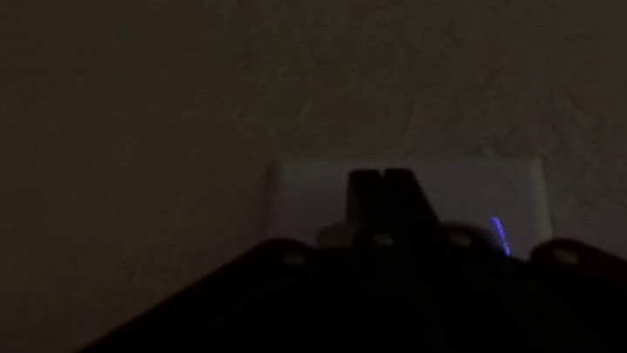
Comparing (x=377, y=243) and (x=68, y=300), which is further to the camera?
(x=68, y=300)

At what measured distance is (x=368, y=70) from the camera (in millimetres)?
221

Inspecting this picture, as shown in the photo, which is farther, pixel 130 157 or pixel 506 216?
pixel 130 157

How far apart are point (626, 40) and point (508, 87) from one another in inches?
1.63

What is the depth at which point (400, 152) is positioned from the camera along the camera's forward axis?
20.3 centimetres

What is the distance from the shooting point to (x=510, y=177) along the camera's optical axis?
0.193 meters

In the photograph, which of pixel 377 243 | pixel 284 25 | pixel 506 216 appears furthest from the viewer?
pixel 284 25

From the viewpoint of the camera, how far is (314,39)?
231 mm

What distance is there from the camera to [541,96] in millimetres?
207

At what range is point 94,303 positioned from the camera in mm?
191

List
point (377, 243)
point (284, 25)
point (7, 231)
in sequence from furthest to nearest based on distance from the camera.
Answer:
point (284, 25), point (7, 231), point (377, 243)

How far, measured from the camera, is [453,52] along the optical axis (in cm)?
22.0

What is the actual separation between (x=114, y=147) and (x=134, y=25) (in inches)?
2.27

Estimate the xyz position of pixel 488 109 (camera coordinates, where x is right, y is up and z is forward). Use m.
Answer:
(0.055, 0.021, 0.207)

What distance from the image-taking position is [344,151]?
0.206 m

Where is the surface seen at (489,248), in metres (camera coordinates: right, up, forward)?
(0.035, -0.014, 0.131)

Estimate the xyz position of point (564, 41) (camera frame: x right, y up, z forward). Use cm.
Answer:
(8.3, 4.5, 21.6)

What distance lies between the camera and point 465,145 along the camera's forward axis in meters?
0.202

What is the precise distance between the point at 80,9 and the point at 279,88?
10.0 cm

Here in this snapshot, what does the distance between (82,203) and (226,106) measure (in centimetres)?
5.9

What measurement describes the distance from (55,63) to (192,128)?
0.231ft

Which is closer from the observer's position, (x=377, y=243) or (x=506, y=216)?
(x=377, y=243)

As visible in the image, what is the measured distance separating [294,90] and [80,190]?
8.1cm
